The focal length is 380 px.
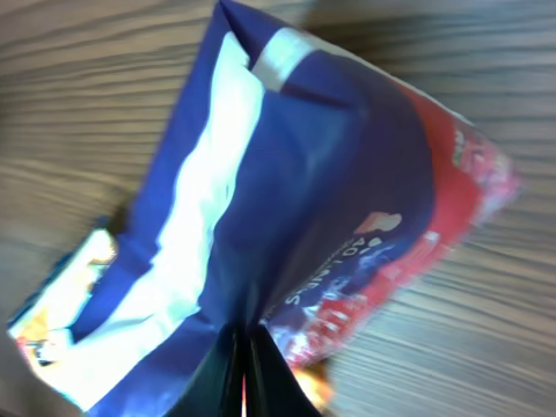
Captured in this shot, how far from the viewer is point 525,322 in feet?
0.65

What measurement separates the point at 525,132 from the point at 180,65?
0.16m

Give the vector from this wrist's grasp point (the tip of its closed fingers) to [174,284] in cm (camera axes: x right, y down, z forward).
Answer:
(-5.3, 1.1, 12.4)

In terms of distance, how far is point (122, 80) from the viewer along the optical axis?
0.661ft

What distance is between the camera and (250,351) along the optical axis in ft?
0.26

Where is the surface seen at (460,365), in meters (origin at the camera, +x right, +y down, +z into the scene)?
(0.102, 0.088, 0.220)

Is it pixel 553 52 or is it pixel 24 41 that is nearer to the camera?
pixel 553 52

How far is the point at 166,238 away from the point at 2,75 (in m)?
0.15

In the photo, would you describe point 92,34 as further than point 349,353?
No

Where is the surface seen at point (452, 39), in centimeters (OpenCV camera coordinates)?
(6.9, -6.8, 15.6)

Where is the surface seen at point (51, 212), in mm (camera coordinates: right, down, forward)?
(-166, 3, 261)

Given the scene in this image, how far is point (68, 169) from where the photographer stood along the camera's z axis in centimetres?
23.9

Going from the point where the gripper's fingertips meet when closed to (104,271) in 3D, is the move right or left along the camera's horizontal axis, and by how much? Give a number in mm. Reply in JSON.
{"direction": "left", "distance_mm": 95}

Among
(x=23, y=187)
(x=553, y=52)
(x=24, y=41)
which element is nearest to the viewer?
(x=553, y=52)

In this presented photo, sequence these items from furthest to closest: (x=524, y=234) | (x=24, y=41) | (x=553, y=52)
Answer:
(x=24, y=41) → (x=524, y=234) → (x=553, y=52)

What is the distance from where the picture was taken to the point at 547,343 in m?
0.20

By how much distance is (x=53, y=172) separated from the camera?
0.798 ft

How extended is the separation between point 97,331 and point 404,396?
196 mm

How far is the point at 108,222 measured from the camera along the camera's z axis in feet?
0.81

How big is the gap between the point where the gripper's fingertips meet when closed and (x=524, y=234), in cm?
15.0

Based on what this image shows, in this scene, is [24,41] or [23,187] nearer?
[24,41]

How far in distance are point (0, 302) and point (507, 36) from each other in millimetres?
422

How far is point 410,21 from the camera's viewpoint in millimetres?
157

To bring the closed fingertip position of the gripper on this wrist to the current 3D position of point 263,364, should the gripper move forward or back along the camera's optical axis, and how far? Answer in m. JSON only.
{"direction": "back", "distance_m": 0.024}

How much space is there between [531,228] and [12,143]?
0.31m

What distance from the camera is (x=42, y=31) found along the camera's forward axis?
202 mm
